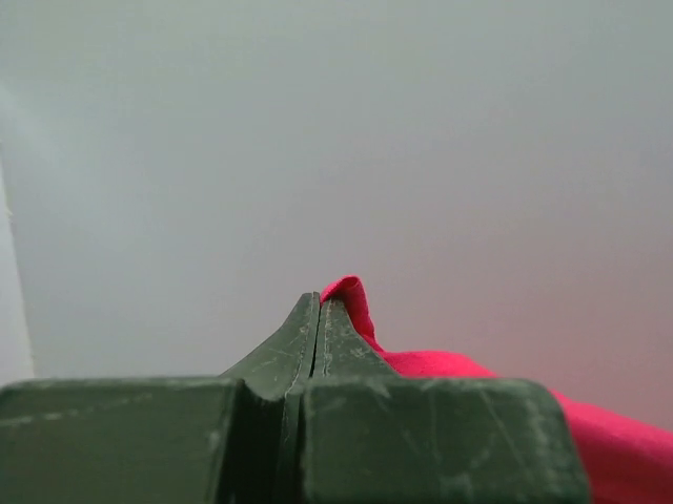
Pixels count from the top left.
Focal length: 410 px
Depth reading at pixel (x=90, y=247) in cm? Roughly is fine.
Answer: ~42 cm
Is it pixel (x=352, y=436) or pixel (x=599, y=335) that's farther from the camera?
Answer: Pixel (x=599, y=335)
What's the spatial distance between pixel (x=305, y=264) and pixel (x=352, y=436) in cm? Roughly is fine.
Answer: ~39 cm
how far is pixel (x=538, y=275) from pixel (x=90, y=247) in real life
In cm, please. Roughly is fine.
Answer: ~46 cm
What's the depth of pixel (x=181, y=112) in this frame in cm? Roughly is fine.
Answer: ~40 cm
